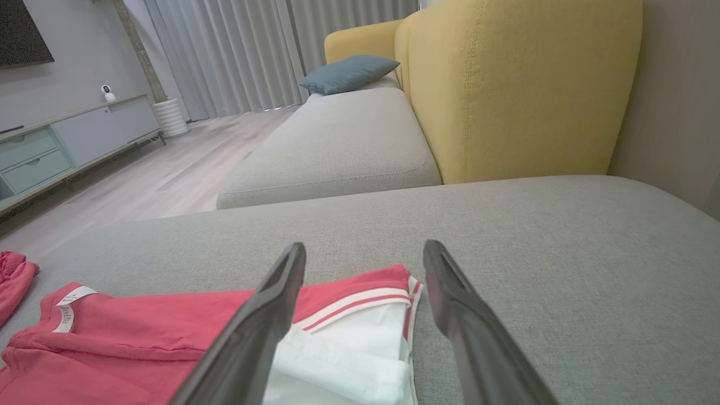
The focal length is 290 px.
Operator: State how much farther from the camera point (144, 136) is than point (375, 330).
1. 0.738 m
2. 1.660 m
3. 1.107 m
4. 2.489 m
Robot: 4.
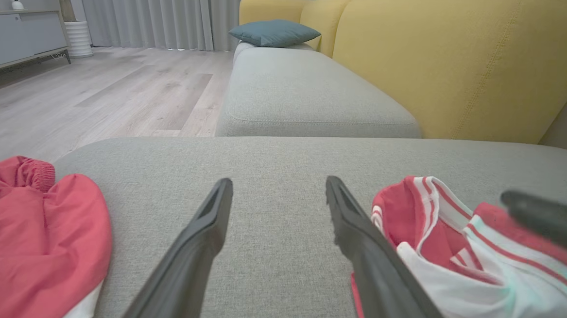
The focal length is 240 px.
Operator: State how much farther from the camera point (103, 156) is than point (381, 203).
1. 0.158 m
2. 0.082 m
Robot: 1.
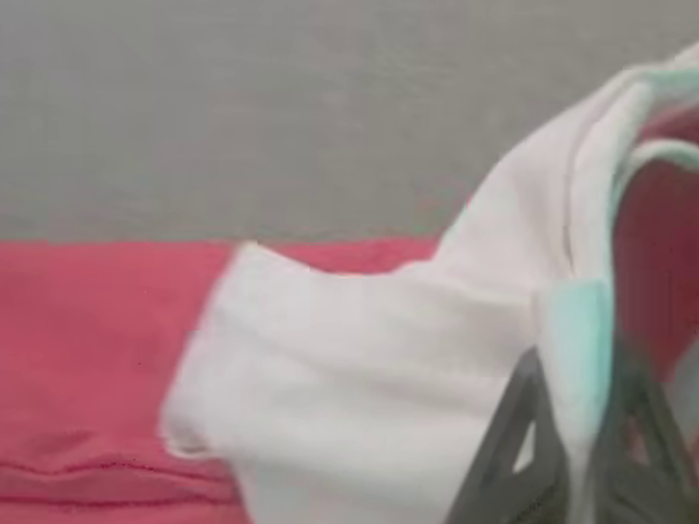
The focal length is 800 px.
Operator: State how much farther from the camera point (326, 248) is than point (678, 98).
1. 0.303 m
2. 0.151 m
3. 0.608 m
Robot: 2.
